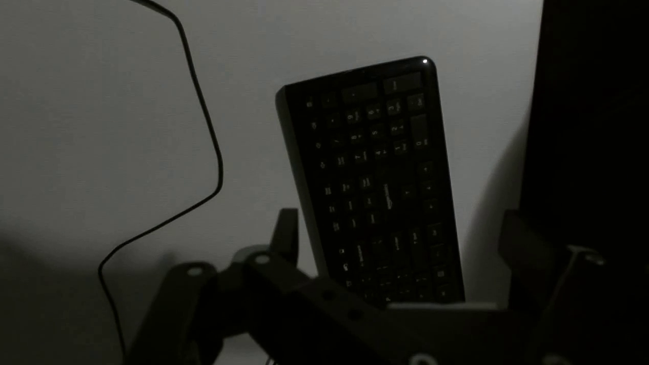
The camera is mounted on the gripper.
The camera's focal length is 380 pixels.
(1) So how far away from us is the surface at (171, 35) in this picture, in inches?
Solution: 13.8 inches
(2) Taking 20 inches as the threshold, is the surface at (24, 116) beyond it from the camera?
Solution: no
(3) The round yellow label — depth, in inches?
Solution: I can't find the round yellow label in this picture.
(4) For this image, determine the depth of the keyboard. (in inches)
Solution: 14.2 inches
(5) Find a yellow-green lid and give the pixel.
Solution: The camera can't see the yellow-green lid from here.
